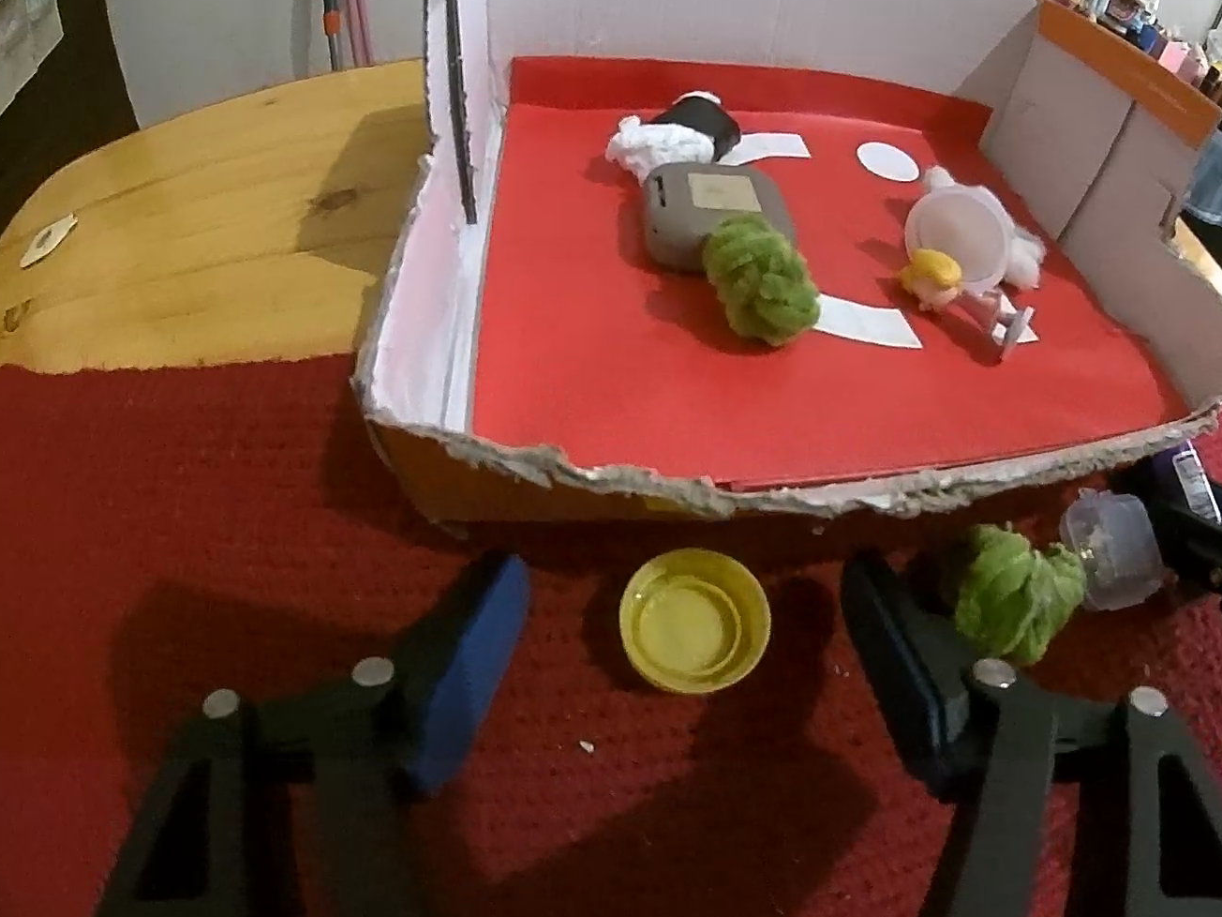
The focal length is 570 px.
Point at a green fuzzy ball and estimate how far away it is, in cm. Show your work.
Position in the image: (765, 287)
Edge pixels: (731, 216), (789, 340)
Apparent size = √((789 - 731)² + (340 - 216)²) = 137 px
True size ≈ 3.8 cm
Depth = focal length · true size / apparent size = 570 · 3.8 / 137 = 15.8 cm
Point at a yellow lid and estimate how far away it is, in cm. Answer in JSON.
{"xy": [696, 622], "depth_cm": 11.5}
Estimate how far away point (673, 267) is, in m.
0.174
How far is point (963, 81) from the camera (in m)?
0.244
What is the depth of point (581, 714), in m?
0.105
